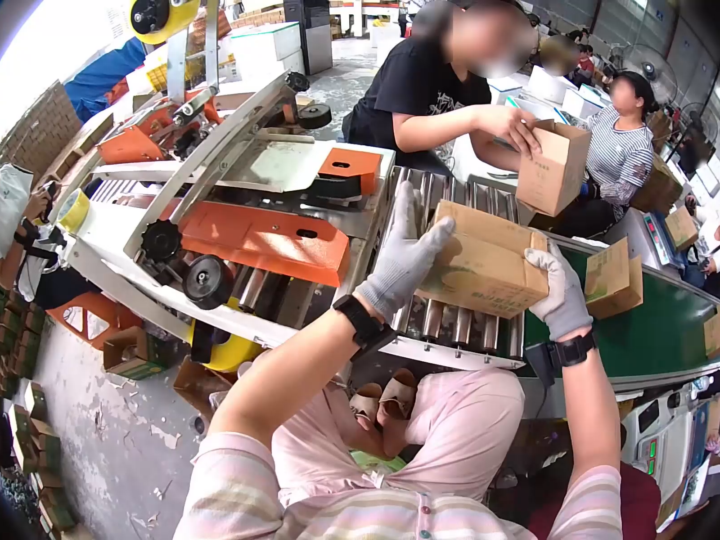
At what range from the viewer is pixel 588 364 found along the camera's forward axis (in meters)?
0.24

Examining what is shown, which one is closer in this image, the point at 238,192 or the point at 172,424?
the point at 238,192

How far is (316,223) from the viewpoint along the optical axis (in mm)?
465

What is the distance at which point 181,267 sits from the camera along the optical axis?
362 millimetres

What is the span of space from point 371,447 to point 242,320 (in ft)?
1.56

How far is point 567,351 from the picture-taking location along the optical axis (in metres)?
0.27

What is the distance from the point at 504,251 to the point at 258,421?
36.5 centimetres

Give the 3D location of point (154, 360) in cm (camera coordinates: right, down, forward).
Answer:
(-84.4, 36.3, 85.8)

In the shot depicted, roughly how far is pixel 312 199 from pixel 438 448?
1.920 ft

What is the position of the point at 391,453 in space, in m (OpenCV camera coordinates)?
(0.083, 0.489, 0.622)

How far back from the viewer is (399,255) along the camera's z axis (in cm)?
31.0

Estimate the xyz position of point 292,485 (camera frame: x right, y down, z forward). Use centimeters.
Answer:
(-14.5, 45.5, 44.2)

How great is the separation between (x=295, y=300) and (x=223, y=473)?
0.45 metres

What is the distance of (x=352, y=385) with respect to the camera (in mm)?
873

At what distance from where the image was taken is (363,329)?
0.30 meters

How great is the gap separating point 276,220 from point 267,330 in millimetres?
193

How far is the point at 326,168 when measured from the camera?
526 millimetres

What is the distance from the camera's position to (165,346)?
938 millimetres

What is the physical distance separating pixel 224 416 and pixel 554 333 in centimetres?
41.3
